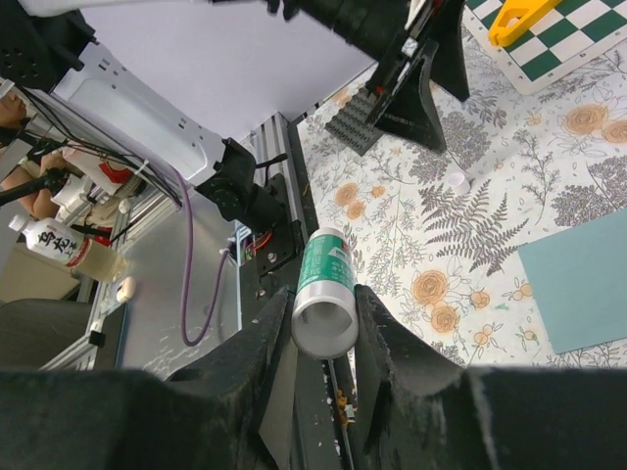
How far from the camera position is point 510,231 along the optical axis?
1.368 feet

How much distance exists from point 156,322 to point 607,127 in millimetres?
723

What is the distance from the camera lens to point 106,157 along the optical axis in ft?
2.877

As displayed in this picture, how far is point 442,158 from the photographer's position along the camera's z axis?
52.9 centimetres

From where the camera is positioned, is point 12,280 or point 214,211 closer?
point 214,211

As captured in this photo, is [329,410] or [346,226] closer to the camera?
[329,410]

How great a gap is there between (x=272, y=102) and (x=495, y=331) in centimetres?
66.5

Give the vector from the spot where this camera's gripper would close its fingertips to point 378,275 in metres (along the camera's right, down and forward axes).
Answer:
(0.072, 0.028, 0.347)

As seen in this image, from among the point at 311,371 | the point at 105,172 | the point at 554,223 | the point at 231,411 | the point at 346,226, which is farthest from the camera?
the point at 105,172

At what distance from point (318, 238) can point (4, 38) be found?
42.5 cm

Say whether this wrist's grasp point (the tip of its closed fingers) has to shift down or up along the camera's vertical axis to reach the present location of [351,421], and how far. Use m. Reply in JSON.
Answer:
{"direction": "down", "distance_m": 0.174}

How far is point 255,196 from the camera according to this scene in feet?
2.066

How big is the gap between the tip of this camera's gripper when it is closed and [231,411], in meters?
0.104

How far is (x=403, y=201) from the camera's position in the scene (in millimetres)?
533

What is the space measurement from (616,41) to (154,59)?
713mm

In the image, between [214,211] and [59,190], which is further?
[59,190]

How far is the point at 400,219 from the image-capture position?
20.49 inches

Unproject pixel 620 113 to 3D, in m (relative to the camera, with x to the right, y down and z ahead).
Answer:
(0.305, -0.121, 0.407)

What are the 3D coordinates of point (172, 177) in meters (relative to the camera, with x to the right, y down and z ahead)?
(-0.310, -0.127, 0.949)

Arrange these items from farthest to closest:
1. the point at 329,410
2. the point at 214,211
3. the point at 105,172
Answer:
the point at 105,172 > the point at 214,211 > the point at 329,410

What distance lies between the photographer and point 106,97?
47.8 centimetres

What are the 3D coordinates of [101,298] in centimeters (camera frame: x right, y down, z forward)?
(-47.4, 14.2, 96.0)

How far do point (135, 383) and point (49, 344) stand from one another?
5.758ft

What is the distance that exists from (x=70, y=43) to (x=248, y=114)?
1.515ft

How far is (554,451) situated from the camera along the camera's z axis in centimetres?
2.8

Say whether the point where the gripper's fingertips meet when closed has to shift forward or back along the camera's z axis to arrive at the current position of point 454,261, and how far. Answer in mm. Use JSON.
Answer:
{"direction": "forward", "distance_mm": 292}

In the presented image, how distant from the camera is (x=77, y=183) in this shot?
141.1 centimetres
